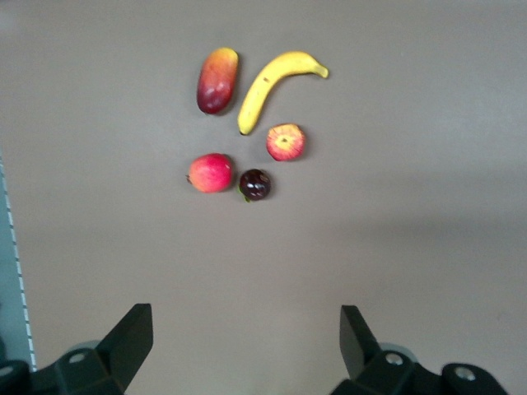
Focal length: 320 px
Question: The apple: how wide?
Answer: around 67 millimeters

